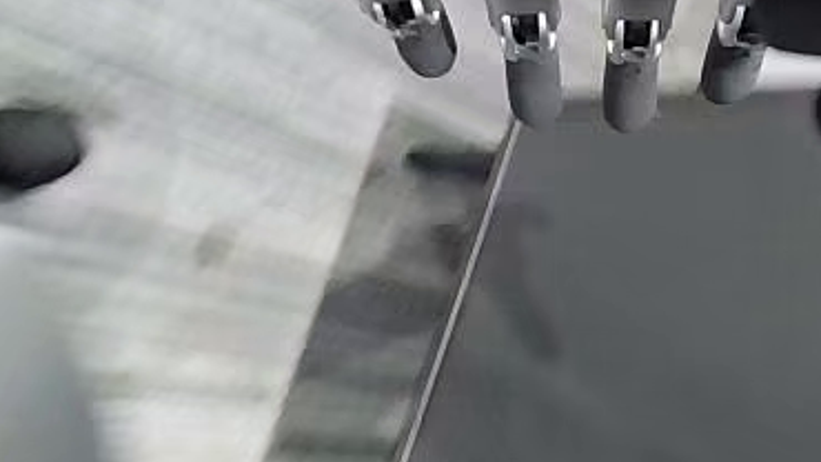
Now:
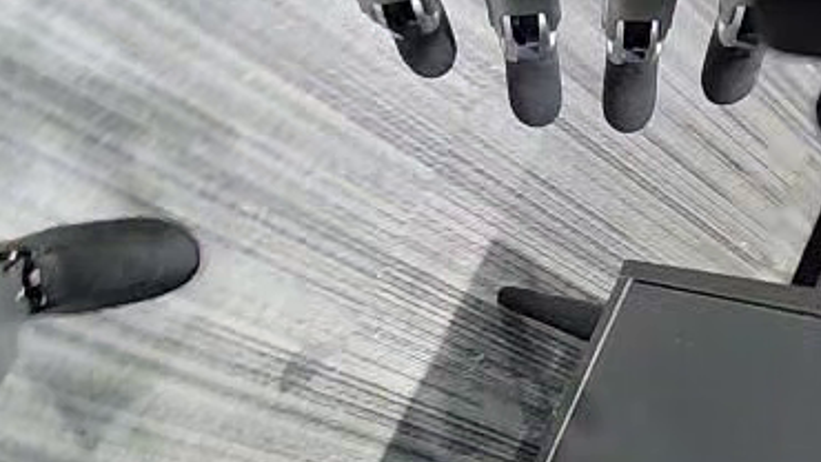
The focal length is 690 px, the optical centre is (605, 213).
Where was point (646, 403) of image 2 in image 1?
[541, 216]
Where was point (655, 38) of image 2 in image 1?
on the gripper
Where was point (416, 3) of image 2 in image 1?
on the gripper
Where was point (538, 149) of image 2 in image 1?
hidden
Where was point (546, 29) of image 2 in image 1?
on the gripper
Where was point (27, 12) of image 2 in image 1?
out of view
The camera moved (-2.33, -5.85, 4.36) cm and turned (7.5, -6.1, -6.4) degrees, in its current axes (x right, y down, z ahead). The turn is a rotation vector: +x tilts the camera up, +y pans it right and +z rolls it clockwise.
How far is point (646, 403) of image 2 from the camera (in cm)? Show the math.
Match in image 1: (541, 216)
Lens distortion: small
Corrected for the turn = (541, 216) rotated by (-7.5, 6.1, 6.4) degrees = (609, 303)
Shift in y = 303 - 403 = -100 px
Pixels from centre = 303 - 213 = 90 px
Depth = (focal length * move down - pixels from centre * move ahead) / shift = (690 * (-5.85) - 90 * 4.36) / (-100) = (-4036.5 - 392.4) / (-100) = -4428.9 / (-100) = 44.3 cm
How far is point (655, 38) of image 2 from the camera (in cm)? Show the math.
Match in image 1: it moves with the camera, so can't triangulate
Depth ≈ 15.1 cm
